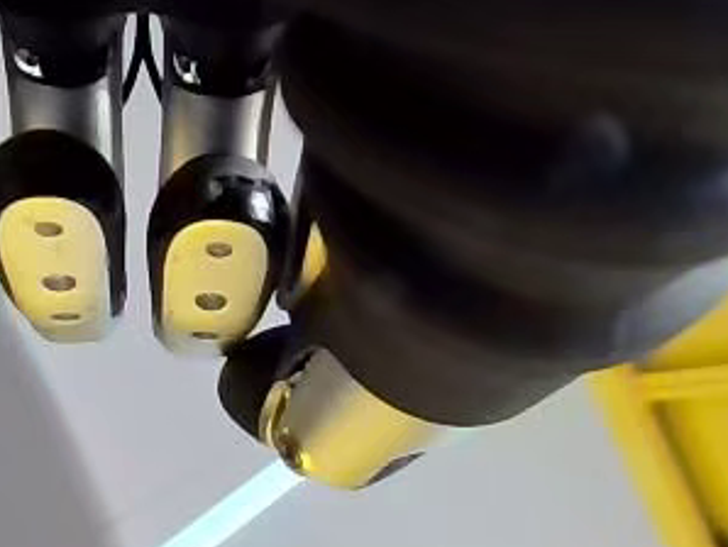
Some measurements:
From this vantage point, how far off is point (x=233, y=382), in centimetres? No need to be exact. about 13 centimetres
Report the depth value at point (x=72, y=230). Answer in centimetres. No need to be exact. about 10 centimetres
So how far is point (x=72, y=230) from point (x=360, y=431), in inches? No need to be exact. about 2 inches
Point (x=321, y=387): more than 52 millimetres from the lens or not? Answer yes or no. yes
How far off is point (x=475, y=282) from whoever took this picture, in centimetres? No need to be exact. about 7 centimetres
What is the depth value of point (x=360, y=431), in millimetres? about 95 millimetres
